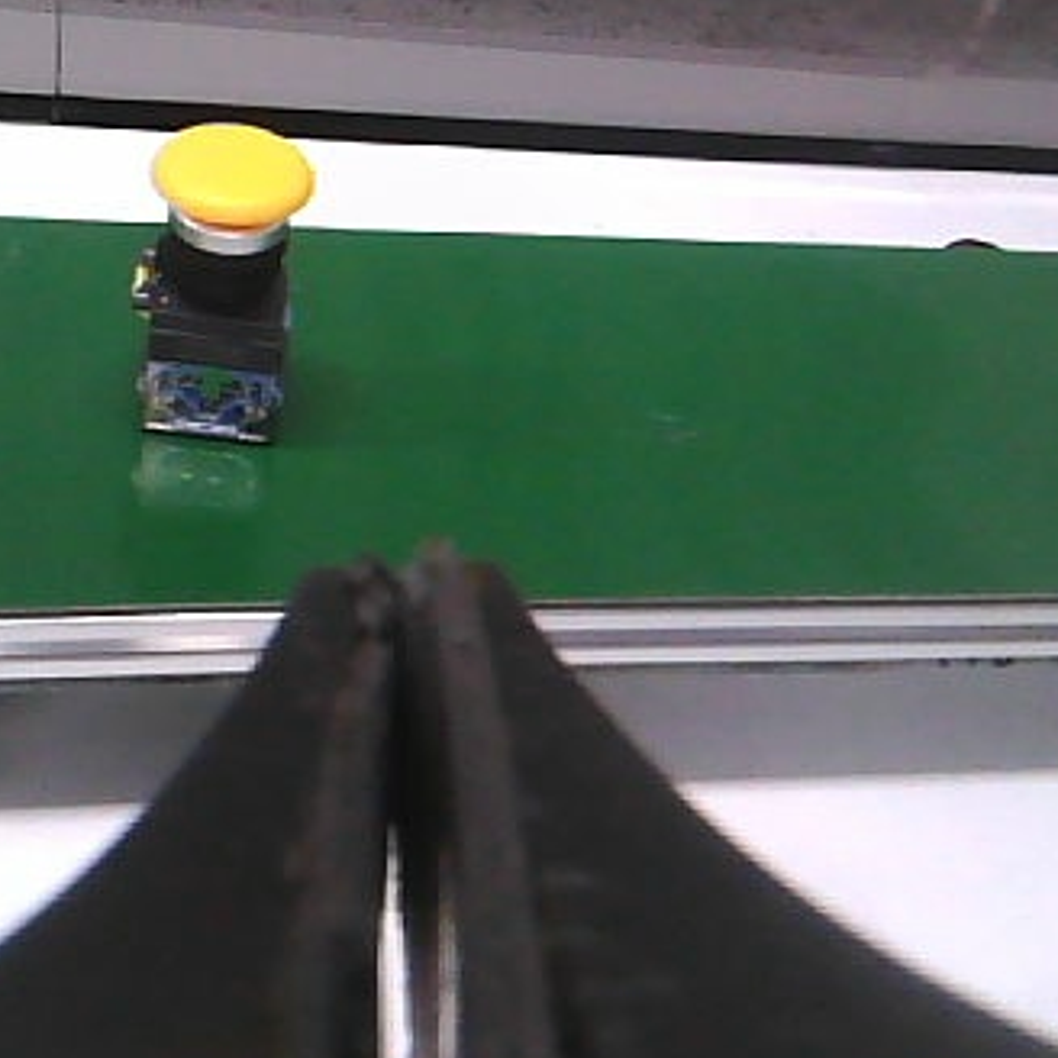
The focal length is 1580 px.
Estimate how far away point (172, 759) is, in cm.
40.9
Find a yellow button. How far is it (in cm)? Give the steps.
Location: (227, 175)
Edge pixels: (153, 165), (309, 187)
Span in pixels = √((309 − 153)² + (187 − 165)²) = 158 px
Actual span ≈ 3.7 cm
Distance = focal length × actual span ÷ span in pixels = 1580 × 3.7 ÷ 158 = 37.0 cm
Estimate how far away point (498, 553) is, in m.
0.384
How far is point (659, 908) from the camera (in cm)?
7.2
